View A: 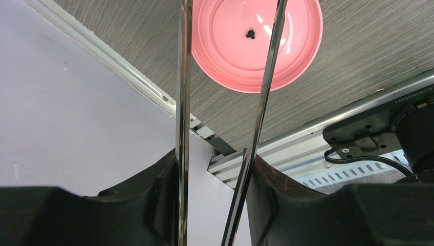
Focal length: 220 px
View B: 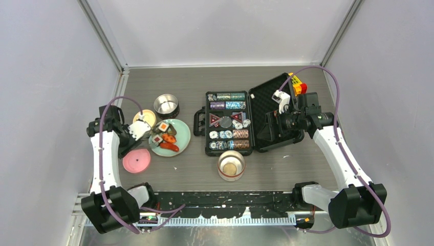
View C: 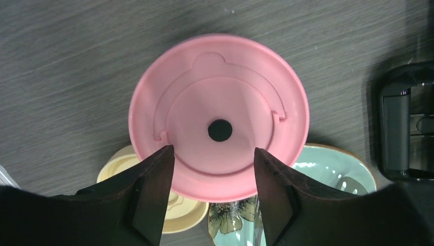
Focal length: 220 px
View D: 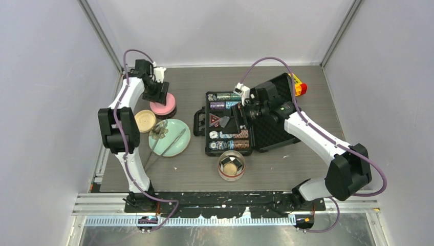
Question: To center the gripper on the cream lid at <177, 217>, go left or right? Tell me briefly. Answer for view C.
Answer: The cream lid at <177, 217> lies to the gripper's left.

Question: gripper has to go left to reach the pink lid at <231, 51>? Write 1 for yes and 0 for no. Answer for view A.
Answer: 0

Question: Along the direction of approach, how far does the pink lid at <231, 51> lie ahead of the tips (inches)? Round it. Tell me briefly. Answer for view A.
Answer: The approach-axis offset between the TCP and the pink lid at <231, 51> is 5 in.

